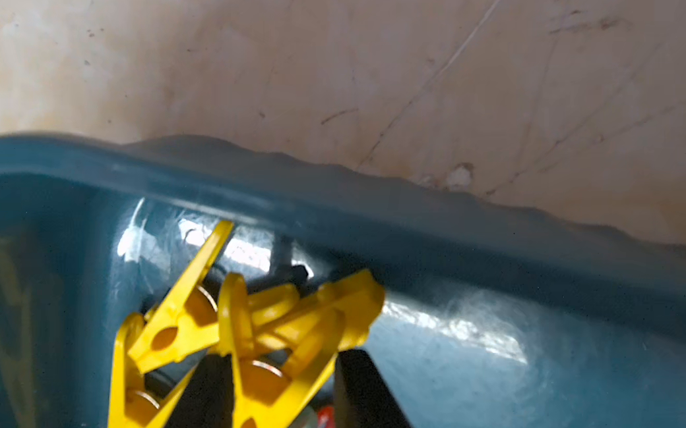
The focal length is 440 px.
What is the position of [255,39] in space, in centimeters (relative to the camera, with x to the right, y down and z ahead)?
(-2.5, -4.6, 11.9)

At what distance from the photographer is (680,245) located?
12.4 centimetres

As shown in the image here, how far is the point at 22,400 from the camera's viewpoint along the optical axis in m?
0.131

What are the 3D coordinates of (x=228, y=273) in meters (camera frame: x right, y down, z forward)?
(-0.033, 0.015, 0.126)

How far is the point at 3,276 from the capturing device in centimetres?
10.9

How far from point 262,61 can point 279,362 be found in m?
0.078

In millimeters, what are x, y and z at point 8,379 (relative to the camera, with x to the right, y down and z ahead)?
(-97, 45, 124)

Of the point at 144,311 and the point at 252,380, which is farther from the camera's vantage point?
the point at 144,311

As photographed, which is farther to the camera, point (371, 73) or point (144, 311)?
point (144, 311)

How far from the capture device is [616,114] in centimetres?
11.6

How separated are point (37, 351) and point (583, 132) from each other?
0.165 m

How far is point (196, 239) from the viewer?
135 millimetres

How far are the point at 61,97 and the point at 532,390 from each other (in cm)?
16.2

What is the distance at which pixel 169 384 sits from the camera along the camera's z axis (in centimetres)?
14.9

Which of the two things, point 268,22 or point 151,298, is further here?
point 151,298

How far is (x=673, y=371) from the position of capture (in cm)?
13.0

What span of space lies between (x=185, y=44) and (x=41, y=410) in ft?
0.389

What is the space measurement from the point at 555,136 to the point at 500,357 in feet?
0.188

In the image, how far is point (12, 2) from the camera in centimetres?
12.2

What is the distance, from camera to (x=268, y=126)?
0.126 m
